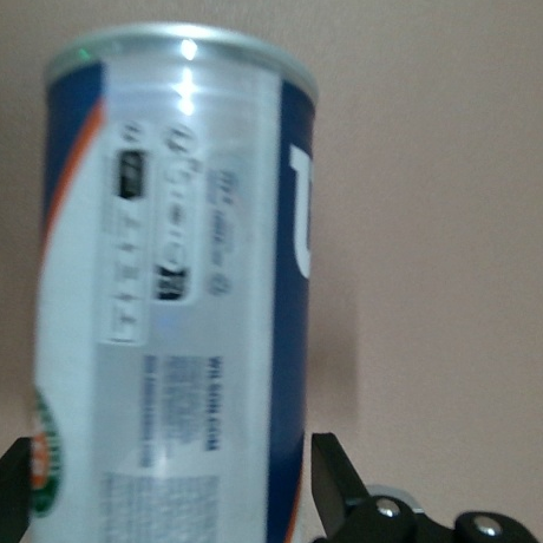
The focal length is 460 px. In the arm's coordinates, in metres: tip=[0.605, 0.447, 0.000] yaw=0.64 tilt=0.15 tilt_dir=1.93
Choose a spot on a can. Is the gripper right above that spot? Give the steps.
Can: at (172, 293)
Where the gripper would land: (178, 449)
Offset right in the image: about 0.000 m
Offset up in the image: about 0.055 m
Image right, in the arm's axes = (cos(yaw), sin(yaw)) = (cos(0.64), sin(0.64)) = (0.802, 0.597)
Image up, in the arm's axes = (-sin(yaw), cos(yaw)) = (-0.597, 0.802)
Move = offset right * image right + offset up * image up = 0.000 * (0.802, 0.597) + 0.055 * (-0.597, 0.802) = (-0.033, 0.044) m
New position = tip + move = (0.605, 0.447) + (-0.033, 0.044) = (0.572, 0.491) m
Length of the move = sqrt((-0.033)^2 + 0.044^2) = 0.055 m
Lined up (within 0.02 m)? 0.055 >= 0.02, so no
